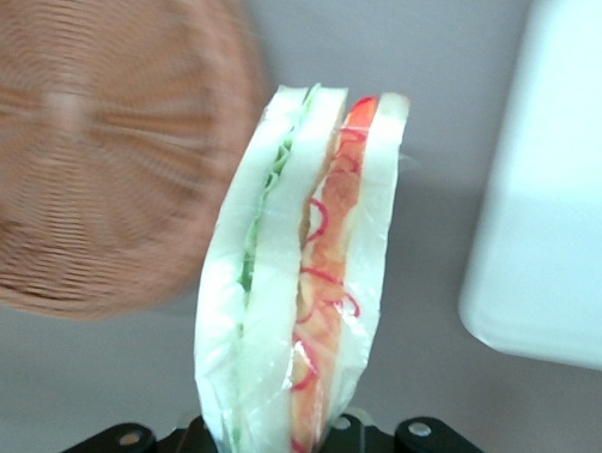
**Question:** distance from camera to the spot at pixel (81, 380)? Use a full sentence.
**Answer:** The photo places the spot at pixel (81, 380) at a depth of 0.425 m.

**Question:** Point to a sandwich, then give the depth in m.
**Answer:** (299, 304), 0.111 m

